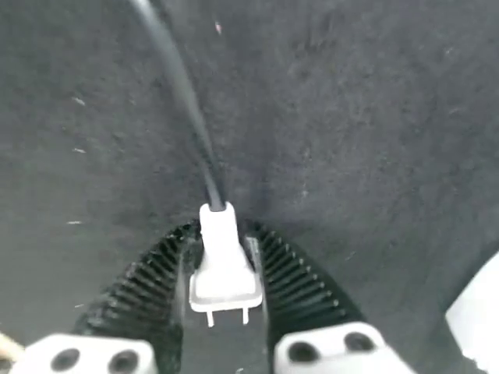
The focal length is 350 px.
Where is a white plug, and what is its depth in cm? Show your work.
Location: (224, 284)
Endpoints: (218, 212), (226, 309)
Span in the image = sqrt((226 - 218)**2 + (309 - 212)**2) = 97 px
Physical span ~ 3.1 cm
Distance = focal length * physical span / span in the image = 350 * 3.1 / 97 = 11.2 cm
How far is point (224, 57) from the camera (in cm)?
10.4
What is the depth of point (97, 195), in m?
0.13
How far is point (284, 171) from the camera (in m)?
0.12
